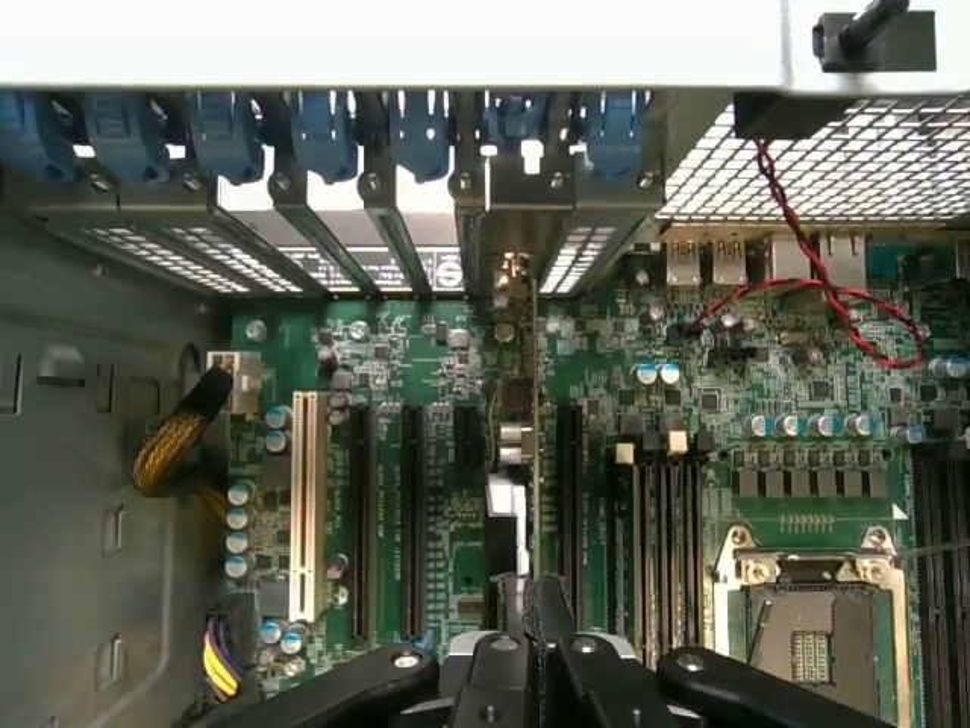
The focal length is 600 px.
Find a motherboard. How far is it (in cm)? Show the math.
Pixel: (719, 476)
Edge pixels: (231, 452), (913, 486)
Span in pixels = √((913 - 231)² + (486 - 452)²) = 683 px
Actual span ≈ 27.6 cm
Distance from the camera = focal length · actual span / span in pixels = 600 · 27.6 / 683 = 24.2 cm
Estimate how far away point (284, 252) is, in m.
0.179
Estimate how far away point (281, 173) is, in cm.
13.4
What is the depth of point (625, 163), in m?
0.126
